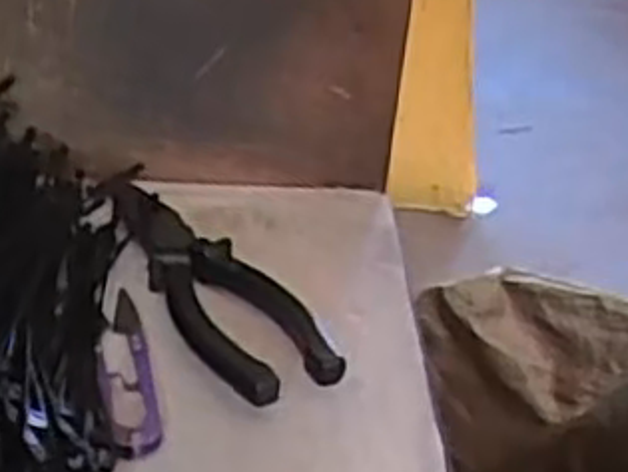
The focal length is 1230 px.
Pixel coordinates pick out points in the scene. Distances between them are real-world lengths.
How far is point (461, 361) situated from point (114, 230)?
0.381 metres

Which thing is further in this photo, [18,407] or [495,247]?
[495,247]

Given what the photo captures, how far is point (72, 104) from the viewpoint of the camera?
0.598 metres

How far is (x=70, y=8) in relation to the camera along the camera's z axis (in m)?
0.572

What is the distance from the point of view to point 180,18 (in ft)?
1.911

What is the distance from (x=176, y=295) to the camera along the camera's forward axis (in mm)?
514

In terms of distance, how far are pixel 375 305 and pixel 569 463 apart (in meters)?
0.417

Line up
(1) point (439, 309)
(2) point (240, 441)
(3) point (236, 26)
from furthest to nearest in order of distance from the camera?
(1) point (439, 309) > (3) point (236, 26) > (2) point (240, 441)

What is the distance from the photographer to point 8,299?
1.516ft

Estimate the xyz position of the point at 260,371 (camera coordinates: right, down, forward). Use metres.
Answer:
(-0.020, 0.051, 0.460)

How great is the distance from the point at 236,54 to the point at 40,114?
10.1 centimetres

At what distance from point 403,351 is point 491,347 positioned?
36.5 centimetres

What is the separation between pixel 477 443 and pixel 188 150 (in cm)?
39.0

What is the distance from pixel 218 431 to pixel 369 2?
0.228 meters

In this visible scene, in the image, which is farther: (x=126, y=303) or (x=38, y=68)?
(x=38, y=68)

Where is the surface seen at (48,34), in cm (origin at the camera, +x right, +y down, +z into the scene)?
(-12.6, -9.6, 57.8)

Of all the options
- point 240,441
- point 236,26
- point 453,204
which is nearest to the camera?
point 240,441

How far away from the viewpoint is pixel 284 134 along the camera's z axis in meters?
0.620

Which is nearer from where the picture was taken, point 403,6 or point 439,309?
point 403,6

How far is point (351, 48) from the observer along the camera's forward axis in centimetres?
59.6

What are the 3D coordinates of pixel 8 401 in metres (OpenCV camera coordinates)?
(-0.101, 0.055, 0.402)

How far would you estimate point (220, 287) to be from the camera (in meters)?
0.531

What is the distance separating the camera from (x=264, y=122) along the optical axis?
61.6 centimetres
